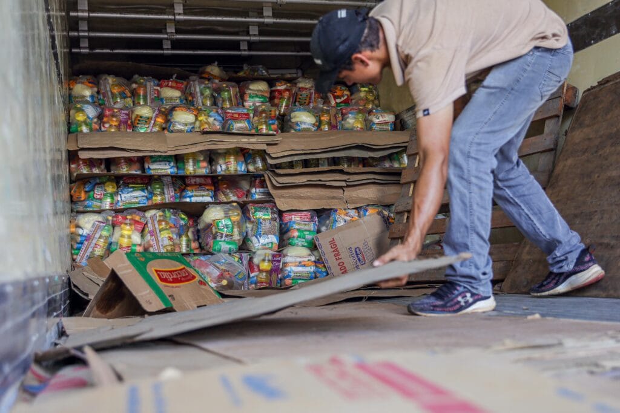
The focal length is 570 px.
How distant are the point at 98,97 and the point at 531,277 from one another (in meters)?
3.36

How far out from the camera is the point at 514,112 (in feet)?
6.79

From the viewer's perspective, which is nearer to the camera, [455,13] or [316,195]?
[455,13]

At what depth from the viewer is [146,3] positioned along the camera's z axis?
14.1 ft

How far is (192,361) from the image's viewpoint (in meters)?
1.16

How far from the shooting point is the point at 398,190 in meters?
4.41

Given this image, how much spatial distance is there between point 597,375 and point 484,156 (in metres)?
1.11

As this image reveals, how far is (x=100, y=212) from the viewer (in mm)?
4070

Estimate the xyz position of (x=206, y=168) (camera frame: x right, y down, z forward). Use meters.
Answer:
(-0.76, -0.28, 4.23)

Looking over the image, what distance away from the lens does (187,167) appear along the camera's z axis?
13.7ft

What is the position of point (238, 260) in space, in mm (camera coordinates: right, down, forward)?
(-517, 391, 4172)

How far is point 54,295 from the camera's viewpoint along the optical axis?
2.10m

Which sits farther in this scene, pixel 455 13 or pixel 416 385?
pixel 455 13

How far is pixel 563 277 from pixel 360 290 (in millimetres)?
1053

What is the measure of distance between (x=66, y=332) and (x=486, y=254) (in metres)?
1.45

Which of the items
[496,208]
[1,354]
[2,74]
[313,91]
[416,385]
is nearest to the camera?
[416,385]

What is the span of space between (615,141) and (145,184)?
3063 millimetres

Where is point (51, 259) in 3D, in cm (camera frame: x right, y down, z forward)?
(-96, 20, 213)

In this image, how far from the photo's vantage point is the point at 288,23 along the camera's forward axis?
4324 millimetres

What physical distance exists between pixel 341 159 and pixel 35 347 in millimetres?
3313

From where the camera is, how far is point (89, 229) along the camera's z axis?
3.91 meters

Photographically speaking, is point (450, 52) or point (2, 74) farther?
point (450, 52)

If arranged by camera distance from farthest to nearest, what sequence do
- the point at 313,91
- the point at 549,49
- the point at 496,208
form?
the point at 313,91, the point at 496,208, the point at 549,49
